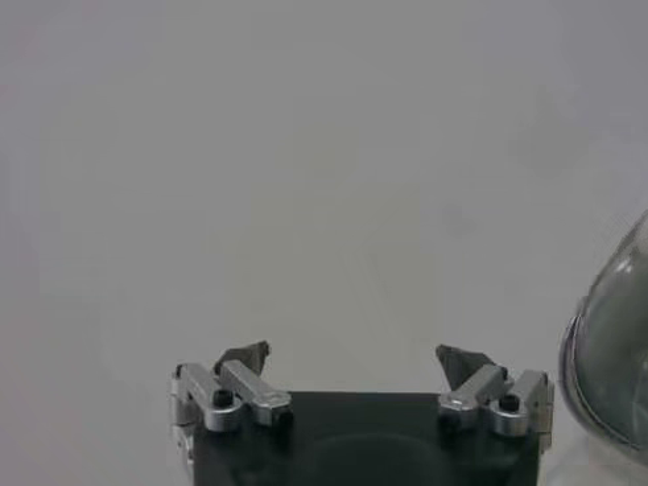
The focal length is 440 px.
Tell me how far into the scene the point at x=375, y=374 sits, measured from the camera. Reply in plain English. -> From the lens, the point at x=375, y=374 is about 60.9 cm away.
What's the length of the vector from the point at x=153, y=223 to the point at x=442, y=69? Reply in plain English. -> Going straight from the point at x=153, y=223 to the point at x=442, y=69 covers 46.0 cm.
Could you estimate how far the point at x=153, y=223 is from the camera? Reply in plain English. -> The point at x=153, y=223 sits 64.3 cm from the camera.
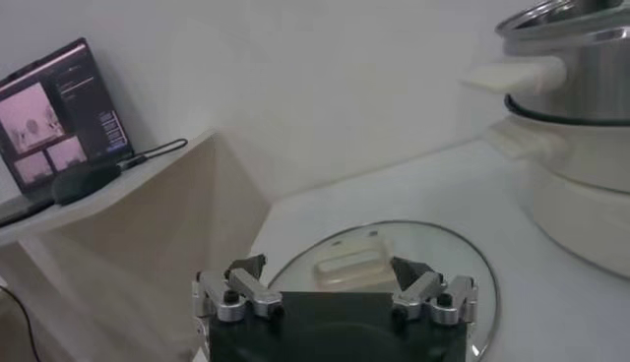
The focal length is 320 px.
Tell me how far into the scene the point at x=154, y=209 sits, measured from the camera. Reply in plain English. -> From the lens, the point at x=154, y=209 is about 79.8 cm away.
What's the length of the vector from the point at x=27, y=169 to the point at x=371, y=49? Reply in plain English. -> Going straight from the point at x=27, y=169 to the point at x=371, y=49 covers 83.9 cm.
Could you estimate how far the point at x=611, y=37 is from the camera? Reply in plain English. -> The point at x=611, y=37 sits 20.0 cm from the camera.
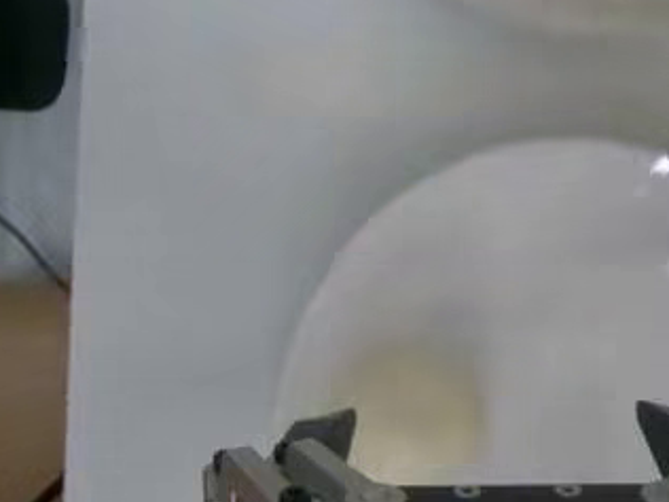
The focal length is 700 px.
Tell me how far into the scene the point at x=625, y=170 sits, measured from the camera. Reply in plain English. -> From the lens, the point at x=625, y=170 is about 35.4 cm away.
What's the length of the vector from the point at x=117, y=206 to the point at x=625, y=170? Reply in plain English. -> Going straight from the point at x=117, y=206 to the point at x=625, y=170 covers 27.4 cm.
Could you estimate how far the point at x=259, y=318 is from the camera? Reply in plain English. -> The point at x=259, y=318 sits 39.2 cm from the camera.
